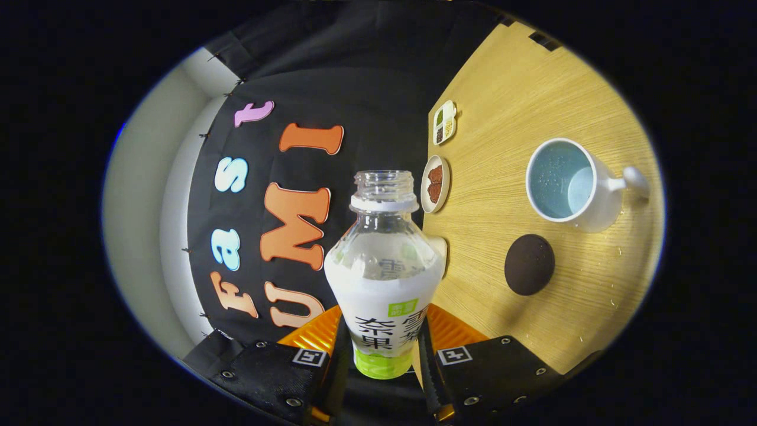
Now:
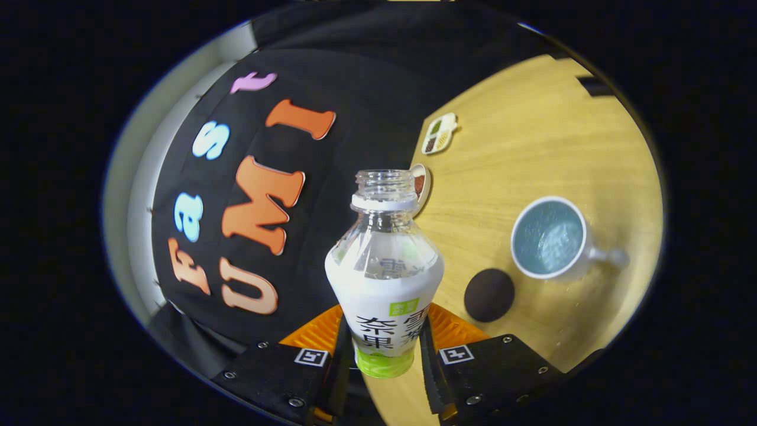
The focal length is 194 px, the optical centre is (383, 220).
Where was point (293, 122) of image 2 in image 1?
[305, 143]
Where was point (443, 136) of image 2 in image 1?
[448, 123]
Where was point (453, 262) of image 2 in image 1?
[485, 239]
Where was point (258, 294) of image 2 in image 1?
[305, 311]
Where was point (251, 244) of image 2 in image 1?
[291, 264]
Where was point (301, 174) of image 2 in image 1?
[326, 190]
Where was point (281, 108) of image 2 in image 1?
[290, 132]
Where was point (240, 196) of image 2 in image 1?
[272, 221]
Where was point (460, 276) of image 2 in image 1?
[495, 251]
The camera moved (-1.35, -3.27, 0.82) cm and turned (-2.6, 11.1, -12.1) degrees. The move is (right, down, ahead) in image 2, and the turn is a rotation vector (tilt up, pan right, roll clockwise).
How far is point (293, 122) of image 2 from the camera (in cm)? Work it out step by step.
Same point in image 1: (305, 143)
Lens distortion: too large to triangulate
Estimated depth ≈ 62.2 cm
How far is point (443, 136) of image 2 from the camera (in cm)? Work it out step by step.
Same point in image 1: (448, 123)
Lens distortion: too large to triangulate
Estimated depth ≈ 55.0 cm
